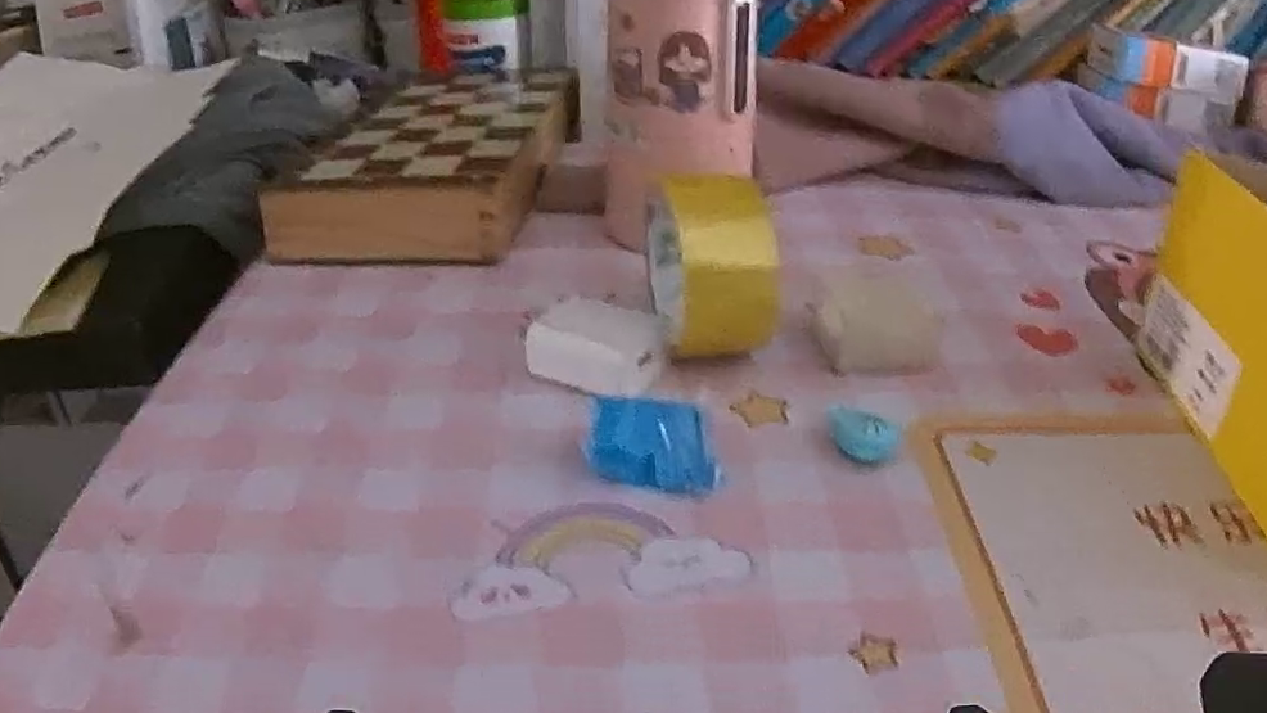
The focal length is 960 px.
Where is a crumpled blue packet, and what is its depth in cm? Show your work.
Position in the image: (652, 446)
Edges: (587, 439), (712, 451)
Apparent size = √((712 - 587)² + (451 - 439)²) = 126 px
Physical size ≈ 4.9 cm
Depth = focal length · physical size / apparent size = 960 · 4.9 / 126 = 37.3 cm
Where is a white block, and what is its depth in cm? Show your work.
Position in the image: (594, 346)
Edges: (525, 342), (663, 353)
Apparent size = √((663 - 525)² + (353 - 342)²) = 138 px
Physical size ≈ 6.2 cm
Depth = focal length · physical size / apparent size = 960 · 6.2 / 138 = 43.1 cm
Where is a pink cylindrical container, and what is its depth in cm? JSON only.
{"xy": [681, 86], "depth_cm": 47.6}
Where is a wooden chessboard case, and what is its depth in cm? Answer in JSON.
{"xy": [424, 170], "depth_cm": 52.3}
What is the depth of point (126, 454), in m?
0.389
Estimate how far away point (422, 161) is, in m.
0.533
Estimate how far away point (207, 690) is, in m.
0.289
